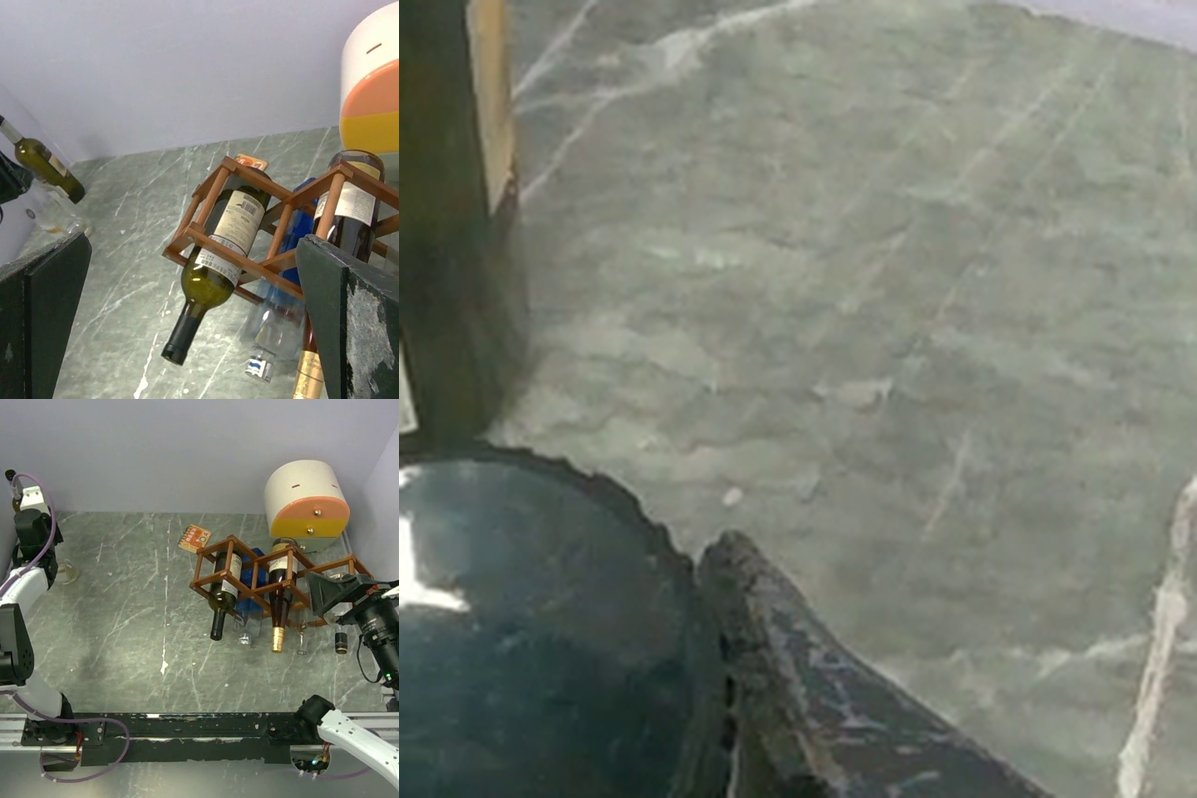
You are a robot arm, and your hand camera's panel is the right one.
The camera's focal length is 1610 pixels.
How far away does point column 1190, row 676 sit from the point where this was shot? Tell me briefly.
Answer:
Roughly 35.2 centimeters from the viewpoint.
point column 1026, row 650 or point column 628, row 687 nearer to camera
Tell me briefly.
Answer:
Point column 628, row 687.
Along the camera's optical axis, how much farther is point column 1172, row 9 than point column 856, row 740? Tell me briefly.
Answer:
Estimated 32.7 centimeters.
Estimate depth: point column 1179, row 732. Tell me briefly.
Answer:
The depth is 34.7 centimeters.
